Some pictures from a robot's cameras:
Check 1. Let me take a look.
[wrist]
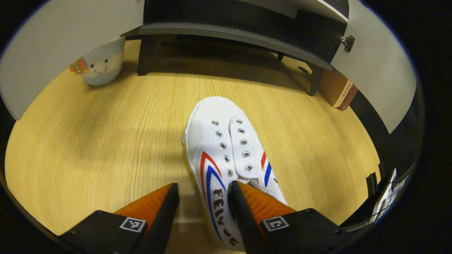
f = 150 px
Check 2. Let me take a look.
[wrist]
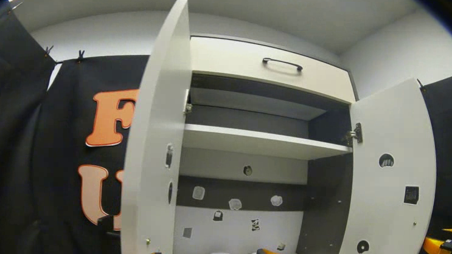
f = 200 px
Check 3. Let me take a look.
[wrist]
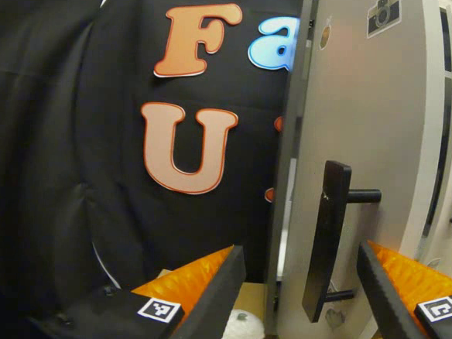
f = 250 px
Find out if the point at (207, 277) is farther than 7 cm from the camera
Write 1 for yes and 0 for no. 1
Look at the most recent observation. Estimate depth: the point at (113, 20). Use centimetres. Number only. 64.8
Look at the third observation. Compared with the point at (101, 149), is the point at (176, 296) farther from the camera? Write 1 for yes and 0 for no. 0
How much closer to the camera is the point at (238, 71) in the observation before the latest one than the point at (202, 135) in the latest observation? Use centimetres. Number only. 24.6
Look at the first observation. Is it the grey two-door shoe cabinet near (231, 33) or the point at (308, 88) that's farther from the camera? point at (308, 88)
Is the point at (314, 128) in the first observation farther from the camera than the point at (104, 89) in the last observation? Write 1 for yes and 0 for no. 0
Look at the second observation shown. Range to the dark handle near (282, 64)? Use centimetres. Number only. 51.4
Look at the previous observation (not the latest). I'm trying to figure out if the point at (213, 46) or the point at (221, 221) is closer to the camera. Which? point at (213, 46)
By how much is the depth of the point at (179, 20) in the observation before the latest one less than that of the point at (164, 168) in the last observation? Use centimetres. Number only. 55.2
